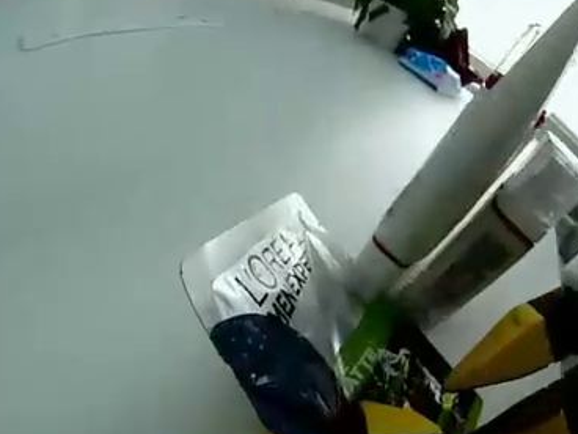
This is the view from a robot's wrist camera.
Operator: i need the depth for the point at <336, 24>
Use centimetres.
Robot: 84.1 cm
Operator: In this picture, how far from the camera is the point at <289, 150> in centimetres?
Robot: 25.3 cm
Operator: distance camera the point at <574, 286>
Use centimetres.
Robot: 8.8 cm
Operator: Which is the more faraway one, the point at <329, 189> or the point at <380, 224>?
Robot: the point at <329, 189>
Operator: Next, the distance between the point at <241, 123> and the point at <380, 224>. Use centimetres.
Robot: 15.0 cm
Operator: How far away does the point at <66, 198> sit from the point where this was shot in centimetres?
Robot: 15.0 cm
